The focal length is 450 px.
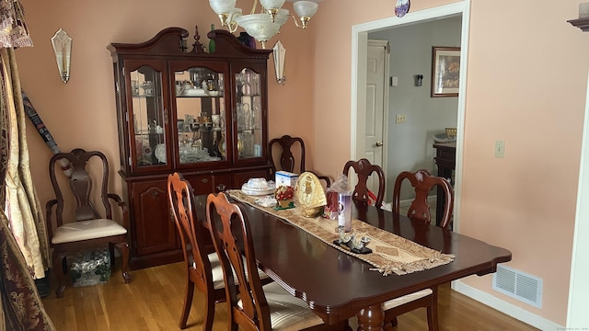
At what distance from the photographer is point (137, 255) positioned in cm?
380

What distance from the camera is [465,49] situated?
309cm

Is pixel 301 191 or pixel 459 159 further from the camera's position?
pixel 459 159

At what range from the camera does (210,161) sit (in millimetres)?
4055

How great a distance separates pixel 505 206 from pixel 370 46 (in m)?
2.48

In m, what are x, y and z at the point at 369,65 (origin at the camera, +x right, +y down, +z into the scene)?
(0.81, -1.07, 4.82)

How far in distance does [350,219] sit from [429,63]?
368cm

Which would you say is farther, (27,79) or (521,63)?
(27,79)

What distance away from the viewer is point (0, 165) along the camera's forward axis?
6.85 ft

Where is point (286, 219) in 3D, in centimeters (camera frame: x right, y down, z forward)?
(-4, 30, 254)

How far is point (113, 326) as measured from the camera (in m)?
2.89

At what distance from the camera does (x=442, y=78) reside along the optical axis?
218 inches

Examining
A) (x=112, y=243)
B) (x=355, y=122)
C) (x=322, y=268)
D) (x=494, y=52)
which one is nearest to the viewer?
(x=322, y=268)

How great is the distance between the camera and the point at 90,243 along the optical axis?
11.2 feet

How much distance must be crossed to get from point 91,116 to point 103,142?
0.78 ft

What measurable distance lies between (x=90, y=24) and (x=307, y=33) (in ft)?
6.96

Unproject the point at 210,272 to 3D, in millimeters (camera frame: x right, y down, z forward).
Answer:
(-458, 583, 2441)

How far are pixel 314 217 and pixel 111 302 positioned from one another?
5.63 feet

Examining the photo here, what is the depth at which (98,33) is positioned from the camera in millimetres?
3770

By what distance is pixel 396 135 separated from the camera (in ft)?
17.5

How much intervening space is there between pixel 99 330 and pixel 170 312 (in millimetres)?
452

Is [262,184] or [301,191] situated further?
[262,184]

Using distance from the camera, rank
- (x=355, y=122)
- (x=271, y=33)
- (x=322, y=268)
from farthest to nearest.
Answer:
(x=355, y=122) → (x=271, y=33) → (x=322, y=268)
